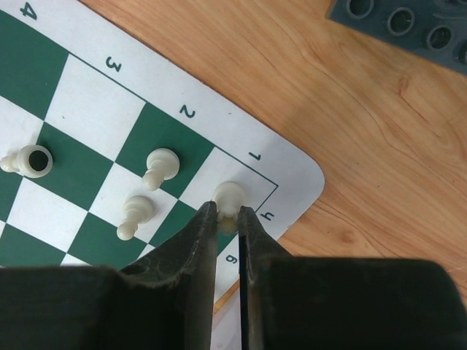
> What's the depth to the board at <51, 82>? Reply in plain English.
About 14 cm from the camera.
> Does a 0.8 cm opening suffice to grasp the white pawn at <163, 160> across its width?
nope
> Judging from the image, how far is the white pawn at <163, 160> from the board at <51, 82>? Reply in plain English.
approx 6 cm
